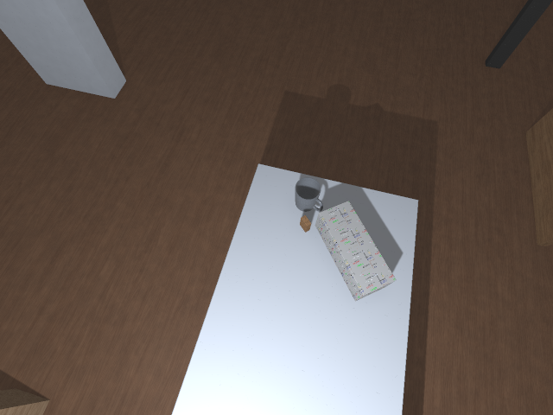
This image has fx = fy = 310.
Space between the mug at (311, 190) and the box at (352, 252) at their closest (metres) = 0.02
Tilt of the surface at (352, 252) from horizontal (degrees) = 0
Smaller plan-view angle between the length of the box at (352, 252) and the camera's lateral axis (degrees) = 66
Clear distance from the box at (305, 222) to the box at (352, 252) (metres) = 0.02
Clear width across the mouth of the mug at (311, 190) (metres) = 0.07
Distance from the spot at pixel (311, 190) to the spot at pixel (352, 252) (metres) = 0.26
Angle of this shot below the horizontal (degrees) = 64
